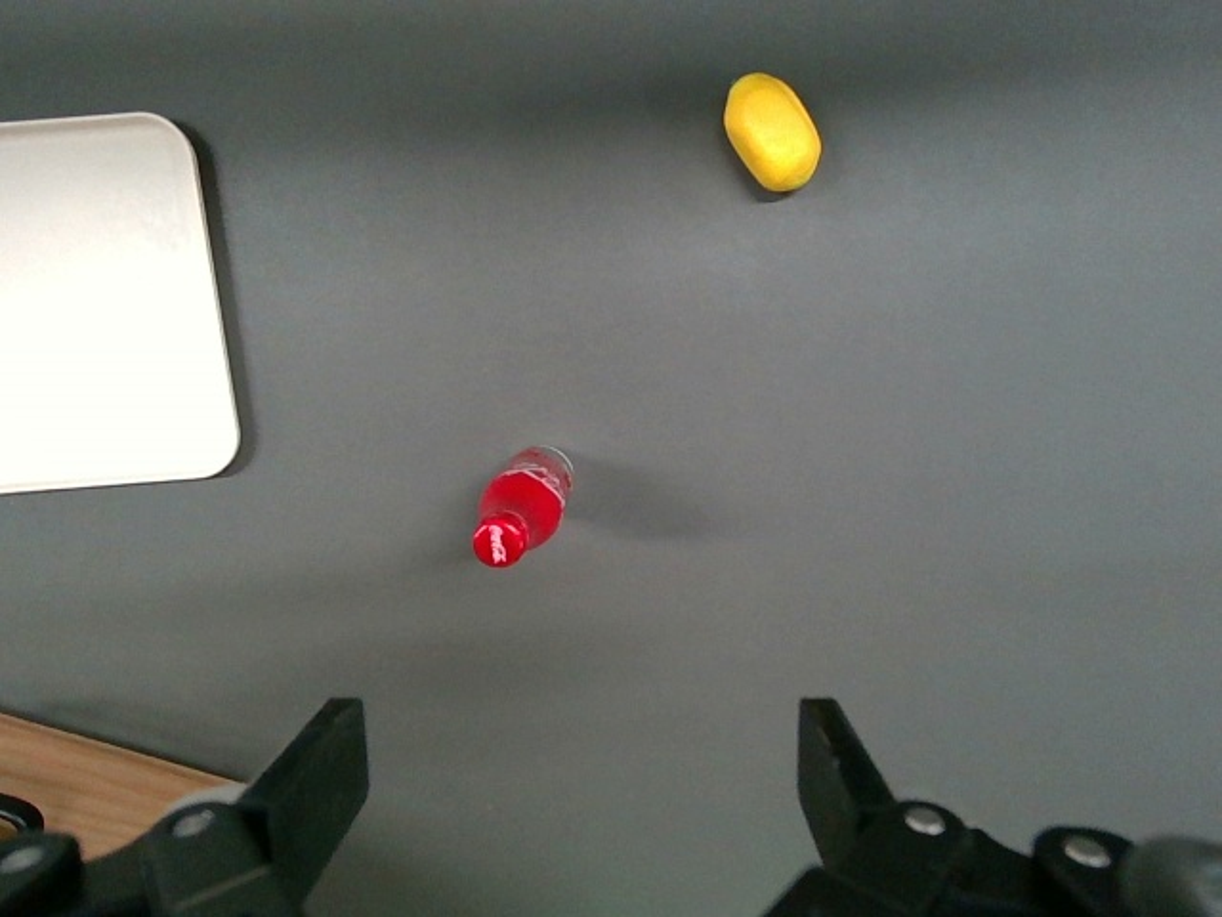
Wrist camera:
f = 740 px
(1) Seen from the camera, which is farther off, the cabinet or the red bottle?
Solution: Ranking the cabinet and the red bottle by depth, the farther comes out as the cabinet.
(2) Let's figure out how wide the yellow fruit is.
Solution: The yellow fruit measures 5.5 cm across.
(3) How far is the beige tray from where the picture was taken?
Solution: The distance from the camera to the beige tray is 55.9 cm.
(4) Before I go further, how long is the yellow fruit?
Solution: A ruler laid along the yellow fruit would read about 8.3 cm.
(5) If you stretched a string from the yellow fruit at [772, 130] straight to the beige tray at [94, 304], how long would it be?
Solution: The estimated distance from the beige tray to the yellow fruit is 52.0 cm.
